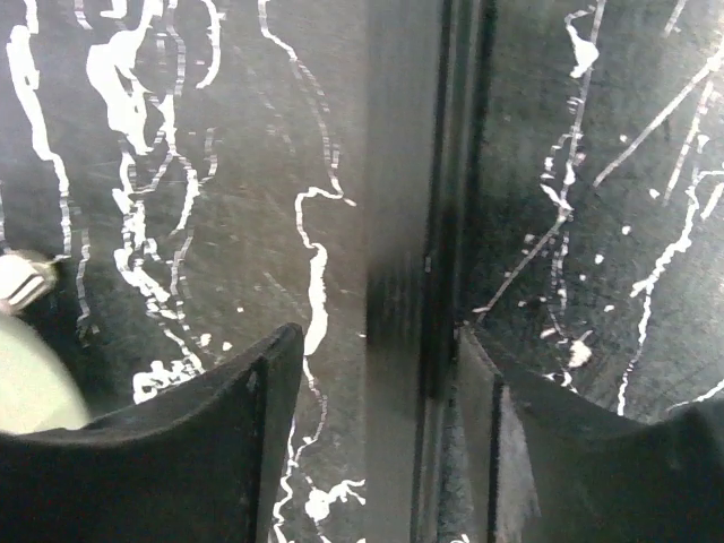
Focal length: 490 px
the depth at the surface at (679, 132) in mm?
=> It's 110 millimeters away.
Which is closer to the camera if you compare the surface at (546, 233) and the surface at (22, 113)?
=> The surface at (546, 233) is in front.
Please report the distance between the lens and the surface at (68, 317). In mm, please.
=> About 267 millimeters.
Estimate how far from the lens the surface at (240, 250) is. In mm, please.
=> I'd say 192 millimeters.
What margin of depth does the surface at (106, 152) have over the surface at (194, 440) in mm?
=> 119 millimeters more distance.
